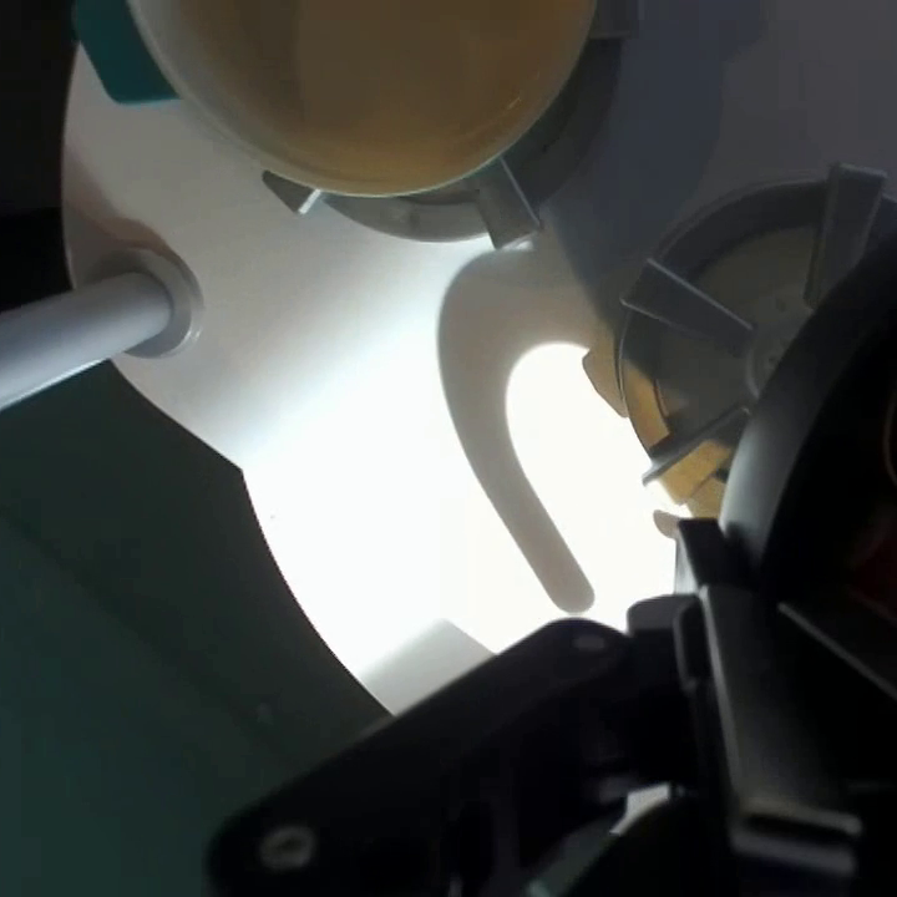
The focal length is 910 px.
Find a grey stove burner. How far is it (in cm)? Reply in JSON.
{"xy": [750, 263], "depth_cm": 31.5}
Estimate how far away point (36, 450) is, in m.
1.165
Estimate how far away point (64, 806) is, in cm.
109.6
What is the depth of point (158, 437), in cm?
116.1
